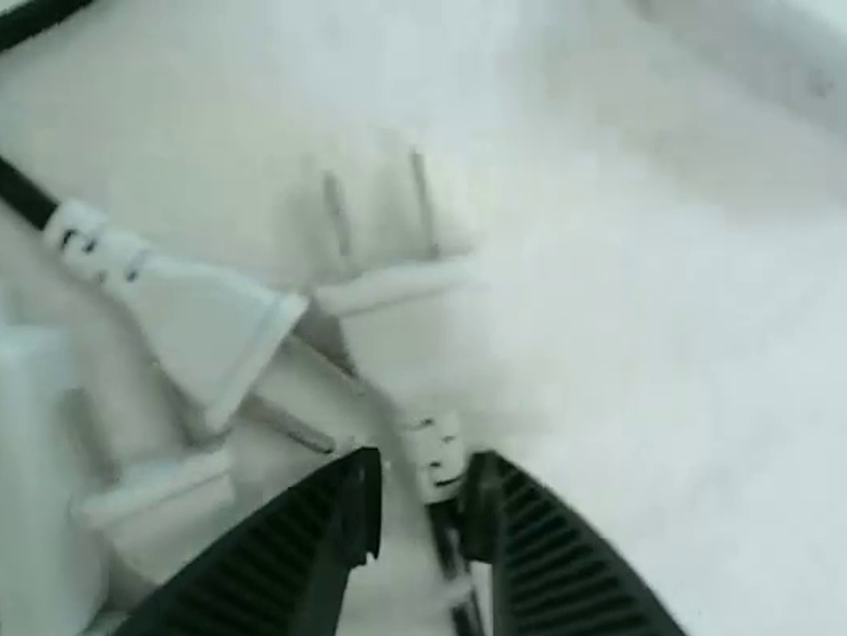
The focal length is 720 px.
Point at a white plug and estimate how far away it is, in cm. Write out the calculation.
Location: (215, 327)
Edge pixels: (45, 231), (260, 372)
Size in pixels = sqrt((260 - 45)^2 + (372 - 231)^2) = 257 px
Actual size: about 3.8 cm
Depth = focal length * actual size / size in pixels = 720 * 3.8 / 257 = 10.6 cm
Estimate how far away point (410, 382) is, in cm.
11.0
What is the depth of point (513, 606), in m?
0.091
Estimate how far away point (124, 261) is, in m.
0.103
